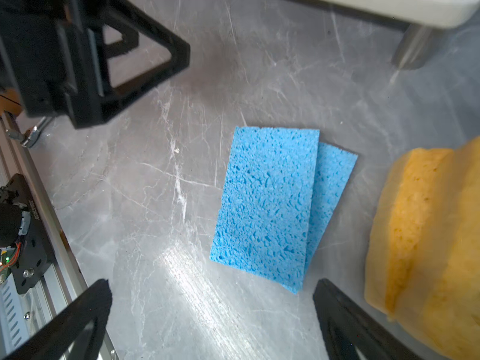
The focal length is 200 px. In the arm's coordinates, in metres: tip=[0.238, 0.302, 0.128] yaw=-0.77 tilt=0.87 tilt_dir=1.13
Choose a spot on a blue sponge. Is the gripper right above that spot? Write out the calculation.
Blue sponge: at (260, 238)
Going straight down, the gripper lands at: (248, 273)
Gap right in the picture ≈ 0.012 m
Gap up in the picture ≈ 0.025 m
Picture right, in the arm's axes = (cos(yaw), sin(yaw)) = (cos(-0.77), sin(-0.77)) = (0.718, -0.696)
Picture up, in the arm's axes = (-sin(yaw), cos(yaw)) = (0.696, 0.718)
Move = gap right * picture right + gap up * picture up = 0.012 * (0.718, -0.696) + 0.025 * (0.696, 0.718) = (0.026, 0.010) m
Goal = tip + move = (0.238, 0.302) + (0.026, 0.010) = (0.264, 0.312) m
Distance to move = sqrt(0.026^2 + 0.010^2) = 0.028 m
Lined up (within 0.02 m)? 0.028 >= 0.02, so no
